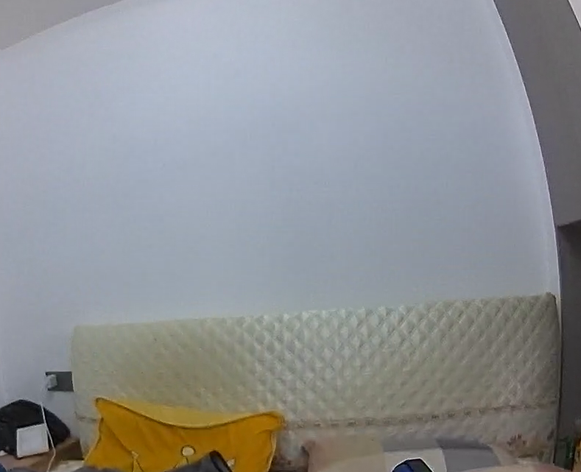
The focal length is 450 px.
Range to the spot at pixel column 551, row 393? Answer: 4 feet.
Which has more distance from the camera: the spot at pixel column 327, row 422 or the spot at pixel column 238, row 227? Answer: The spot at pixel column 238, row 227.
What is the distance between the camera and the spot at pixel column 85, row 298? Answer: 5 feet.
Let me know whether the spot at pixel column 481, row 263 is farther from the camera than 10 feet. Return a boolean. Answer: False
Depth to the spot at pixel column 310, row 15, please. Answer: 6 feet.
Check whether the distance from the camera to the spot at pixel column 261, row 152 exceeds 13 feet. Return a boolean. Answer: False
